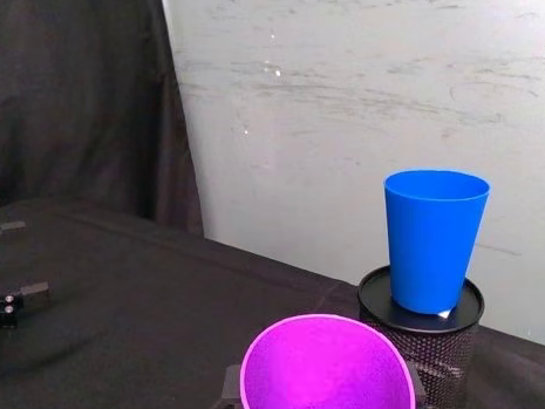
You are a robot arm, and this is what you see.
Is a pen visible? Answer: No
Which one is farther, camera-wise: pixel 315,97 or pixel 27,233? Answer: Pixel 315,97
closer to camera: pixel 206,291 or pixel 394,244? Answer: Pixel 394,244
